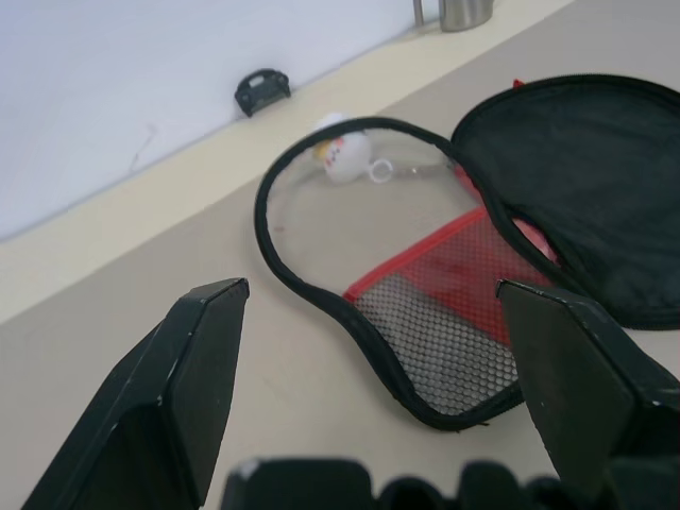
[request] For this image, determine the depth of the small white charm at (342,157). Report lengths in cm.
[reply] Approximately 39.3 centimeters.
[request] Which of the surface at (494,231) and the surface at (612,381) is at the front, depth-wise?
[reply] The surface at (612,381).
[request] Depth of the surface at (453,244) from the viewer, in cm?
[reply] Approximately 29.0 centimeters.
[request] How far off is the surface at (209,396) from the small white charm at (342,157), in cm?
[reply] Approximately 34.0 centimeters.
